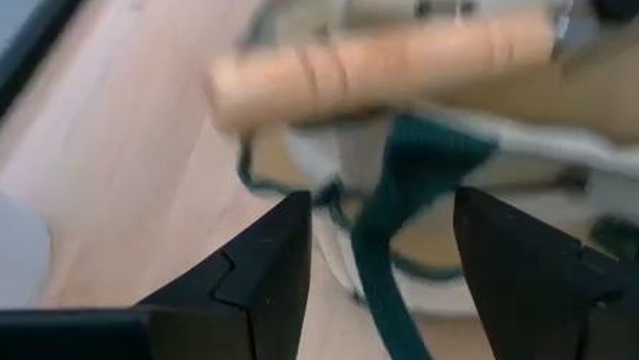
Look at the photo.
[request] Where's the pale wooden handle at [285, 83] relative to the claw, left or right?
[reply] The answer is left.
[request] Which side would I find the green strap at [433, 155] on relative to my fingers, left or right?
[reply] My answer: right.
